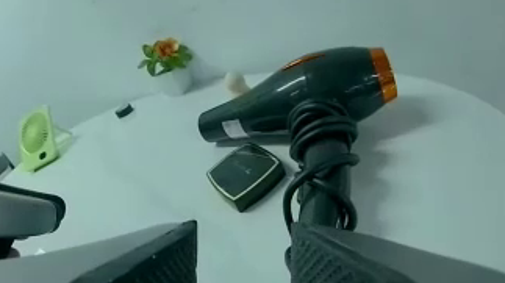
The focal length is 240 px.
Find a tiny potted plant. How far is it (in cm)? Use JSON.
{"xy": [164, 58], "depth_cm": 51.4}
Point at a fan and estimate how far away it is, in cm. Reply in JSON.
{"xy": [36, 136], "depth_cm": 54.2}
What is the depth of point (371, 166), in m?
0.212
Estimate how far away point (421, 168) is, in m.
0.186
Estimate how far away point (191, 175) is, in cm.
29.9
